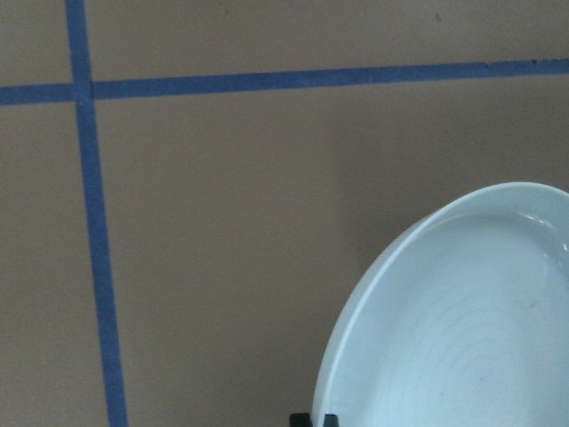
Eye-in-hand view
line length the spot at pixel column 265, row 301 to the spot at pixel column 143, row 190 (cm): 9.2
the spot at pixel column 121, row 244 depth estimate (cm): 23.0
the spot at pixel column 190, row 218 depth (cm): 23.4
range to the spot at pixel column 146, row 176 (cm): 23.2
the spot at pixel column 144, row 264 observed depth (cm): 23.1
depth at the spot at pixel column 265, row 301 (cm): 23.8
